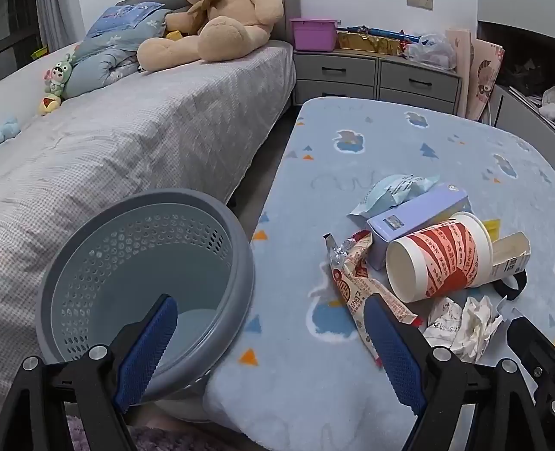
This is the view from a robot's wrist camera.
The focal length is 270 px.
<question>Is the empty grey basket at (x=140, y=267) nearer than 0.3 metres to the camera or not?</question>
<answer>no</answer>
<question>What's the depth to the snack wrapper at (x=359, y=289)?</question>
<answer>0.201 metres</answer>
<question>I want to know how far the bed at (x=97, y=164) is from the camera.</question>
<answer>0.371 metres</answer>
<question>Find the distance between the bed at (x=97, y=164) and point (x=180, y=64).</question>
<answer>0.834 metres</answer>
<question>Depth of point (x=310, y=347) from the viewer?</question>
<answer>0.197 metres</answer>
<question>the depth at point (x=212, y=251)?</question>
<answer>0.353 metres</answer>
